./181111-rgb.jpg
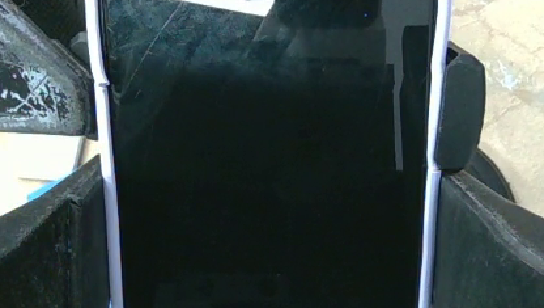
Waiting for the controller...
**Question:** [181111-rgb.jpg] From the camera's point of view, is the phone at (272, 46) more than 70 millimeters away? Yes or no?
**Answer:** yes

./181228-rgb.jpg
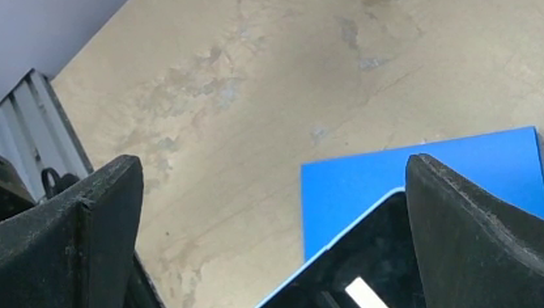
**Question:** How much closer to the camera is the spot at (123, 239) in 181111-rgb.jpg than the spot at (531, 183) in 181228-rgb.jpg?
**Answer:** 208 millimeters

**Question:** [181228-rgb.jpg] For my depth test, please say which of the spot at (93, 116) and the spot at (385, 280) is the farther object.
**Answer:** the spot at (93, 116)

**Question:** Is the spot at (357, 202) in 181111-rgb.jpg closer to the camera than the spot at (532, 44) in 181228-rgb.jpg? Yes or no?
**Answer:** yes

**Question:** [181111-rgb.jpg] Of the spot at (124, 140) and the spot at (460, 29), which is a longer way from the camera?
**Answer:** the spot at (460, 29)

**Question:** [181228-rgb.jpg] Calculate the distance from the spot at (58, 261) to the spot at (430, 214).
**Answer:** 78 millimeters

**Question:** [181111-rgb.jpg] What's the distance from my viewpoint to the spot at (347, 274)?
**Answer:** 126 millimeters

